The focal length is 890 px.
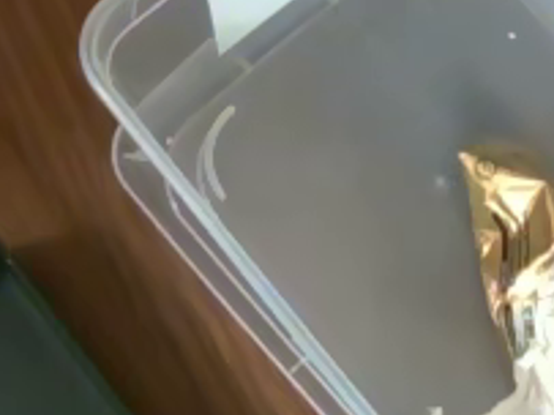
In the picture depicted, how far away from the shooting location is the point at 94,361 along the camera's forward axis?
1.135 feet

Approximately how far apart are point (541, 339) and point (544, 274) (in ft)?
0.08

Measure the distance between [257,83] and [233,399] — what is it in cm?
12.9

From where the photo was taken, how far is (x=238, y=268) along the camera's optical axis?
0.831 ft

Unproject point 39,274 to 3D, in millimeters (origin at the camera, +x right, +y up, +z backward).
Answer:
(-93, -27, -354)

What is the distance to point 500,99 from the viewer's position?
0.37 meters

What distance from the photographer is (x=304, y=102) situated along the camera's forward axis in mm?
370

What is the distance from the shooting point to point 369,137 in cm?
36.7

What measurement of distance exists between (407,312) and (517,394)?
6.2 centimetres

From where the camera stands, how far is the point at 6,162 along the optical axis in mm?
364

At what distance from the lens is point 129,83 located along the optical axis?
29.6 cm

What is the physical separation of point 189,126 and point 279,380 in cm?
10.8

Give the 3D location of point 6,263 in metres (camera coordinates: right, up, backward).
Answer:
(-0.102, -0.022, -0.340)

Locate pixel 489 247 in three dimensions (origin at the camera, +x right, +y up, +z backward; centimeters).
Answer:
(8.3, -1.6, -34.3)

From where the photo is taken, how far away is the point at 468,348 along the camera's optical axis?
348 mm

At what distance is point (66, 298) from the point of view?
1.154 ft
